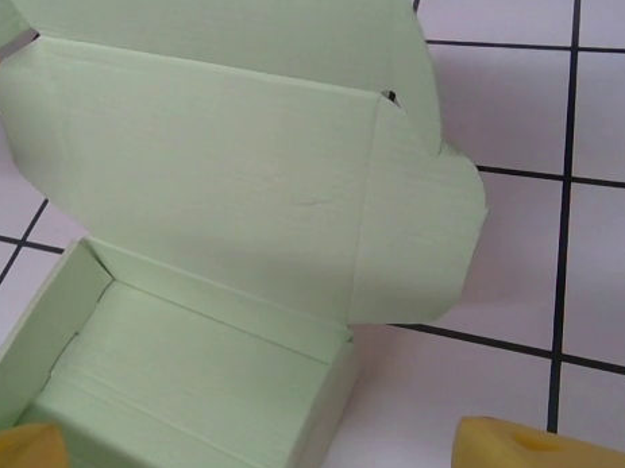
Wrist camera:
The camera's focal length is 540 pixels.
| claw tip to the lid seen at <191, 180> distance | 13.9 centimetres |
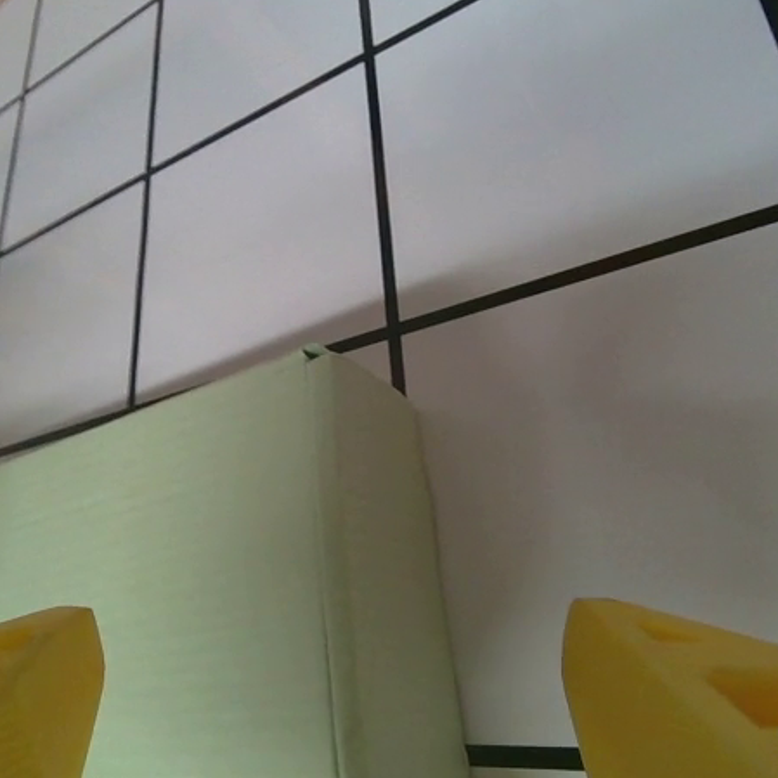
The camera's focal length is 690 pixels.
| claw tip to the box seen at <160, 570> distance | 6.5 centimetres |
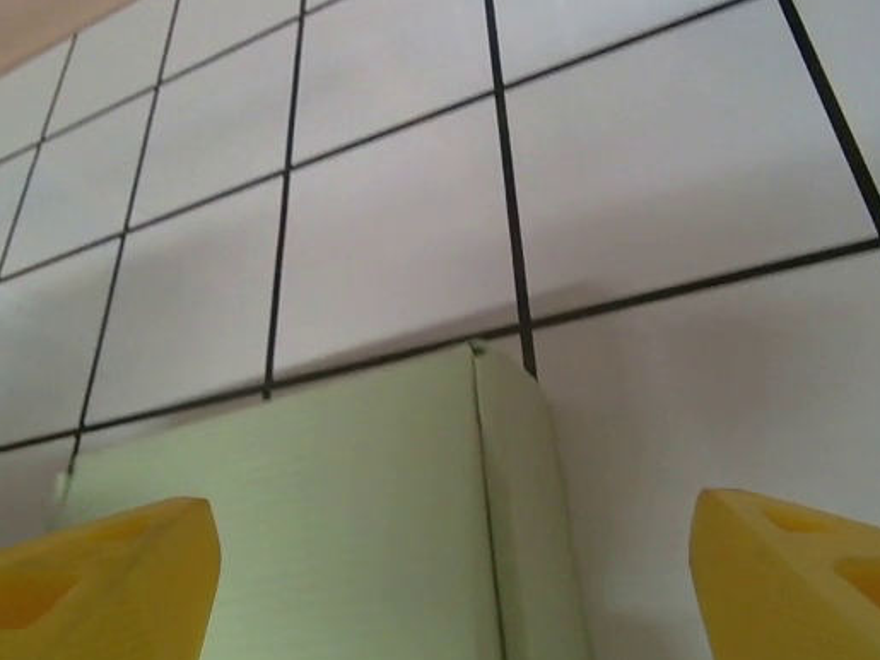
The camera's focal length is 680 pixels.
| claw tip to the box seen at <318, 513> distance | 7.8 centimetres |
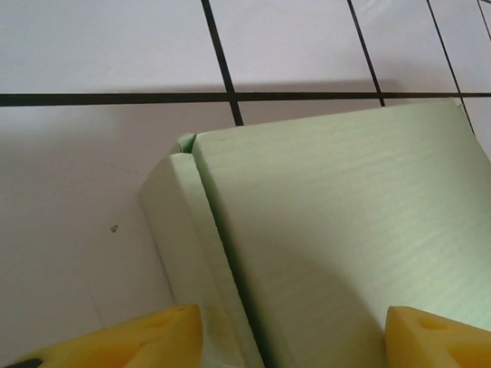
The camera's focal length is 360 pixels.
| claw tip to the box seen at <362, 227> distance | 3.5 centimetres |
